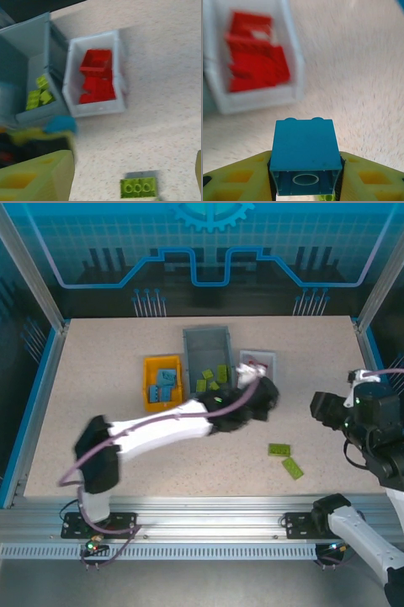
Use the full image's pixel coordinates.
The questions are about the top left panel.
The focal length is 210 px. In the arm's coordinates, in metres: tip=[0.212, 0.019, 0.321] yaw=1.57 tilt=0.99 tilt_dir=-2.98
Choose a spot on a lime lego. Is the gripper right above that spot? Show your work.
Lime lego: at (138, 187)
Spot straight below the gripper: (178, 188)
Offset right in the image ~ -0.066 m
Offset up in the image ~ 0.002 m
Image right, in the arm's axes = (cos(yaw), sin(yaw)) = (cos(1.57), sin(1.57)) = (0.001, 1.000)
Image up, in the arm's axes = (-sin(yaw), cos(yaw)) = (-1.000, 0.001)
Move = offset right * image right + offset up * image up = -0.066 * (0.001, 1.000) + 0.002 * (-1.000, 0.001) = (-0.002, -0.066) m
Goal = tip + move = (0.212, 0.019) + (-0.002, -0.066) = (0.210, -0.047) m
Distance to move = sqrt((-0.002)**2 + (-0.066)**2) = 0.066 m
Lined up (within 0.02 m)? 0.066 >= 0.02, so no
